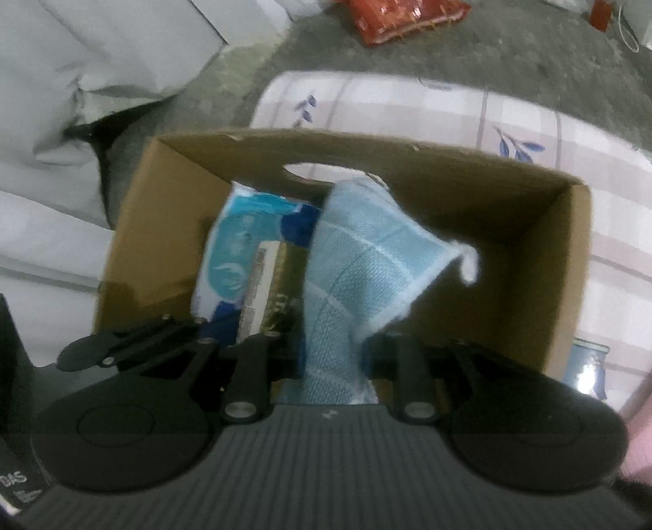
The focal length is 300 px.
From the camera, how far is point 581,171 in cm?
20.5

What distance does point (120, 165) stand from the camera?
1.139m

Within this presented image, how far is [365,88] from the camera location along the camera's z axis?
31.0 cm

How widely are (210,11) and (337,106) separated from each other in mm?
1039

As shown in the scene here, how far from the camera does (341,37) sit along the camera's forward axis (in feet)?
2.781

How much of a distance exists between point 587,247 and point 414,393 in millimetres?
117

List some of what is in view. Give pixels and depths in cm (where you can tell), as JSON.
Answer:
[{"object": "blue checked cloth", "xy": [359, 253]}, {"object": "checked pink sheet", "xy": [448, 110], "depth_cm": 26.9}]

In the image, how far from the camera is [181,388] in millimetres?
61

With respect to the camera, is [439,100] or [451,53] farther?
[451,53]

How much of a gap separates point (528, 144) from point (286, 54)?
38.63 inches

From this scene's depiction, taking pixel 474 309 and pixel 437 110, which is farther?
pixel 437 110

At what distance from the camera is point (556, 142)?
21.9 centimetres

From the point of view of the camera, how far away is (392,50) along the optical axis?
0.777 meters

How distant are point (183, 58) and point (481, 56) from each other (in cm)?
111.3

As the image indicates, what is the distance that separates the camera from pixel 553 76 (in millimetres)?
596

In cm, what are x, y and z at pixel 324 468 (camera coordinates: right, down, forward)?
(-0.1, 3.6, 4.3)

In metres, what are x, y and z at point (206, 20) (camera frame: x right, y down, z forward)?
(-0.522, -0.973, 0.899)

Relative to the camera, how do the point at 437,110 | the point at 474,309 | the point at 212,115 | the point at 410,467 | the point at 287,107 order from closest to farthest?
the point at 410,467 < the point at 474,309 < the point at 437,110 < the point at 287,107 < the point at 212,115
